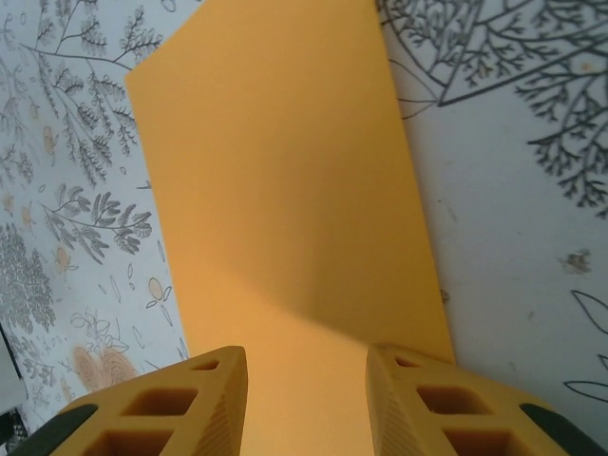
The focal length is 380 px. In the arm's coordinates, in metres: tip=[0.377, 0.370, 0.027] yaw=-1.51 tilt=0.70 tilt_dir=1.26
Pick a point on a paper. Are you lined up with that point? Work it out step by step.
Paper: pixel (269, 123)
Spot straight below the gripper: (330, 346)
Offset right in the picture ≈ -0.018 m
Offset up in the picture ≈ 0.059 m
Picture right, in the arm's axes = (cos(yaw), sin(yaw)) = (cos(-1.51), sin(-1.51)) = (0.061, -0.998)
Picture up, in the arm's axes = (-sin(yaw), cos(yaw)) = (0.998, 0.061)
Move = offset right × picture right + offset up × picture up = -0.018 × (0.061, -0.998) + 0.059 × (0.998, 0.061) = (0.058, 0.022) m
Goal = tip + move = (0.377, 0.370) + (0.058, 0.022) = (0.435, 0.392) m
Distance to move = √(0.058² + 0.022²) = 0.062 m
Lined up (within 0.02 m)? 0.062 ≥ 0.02, so no
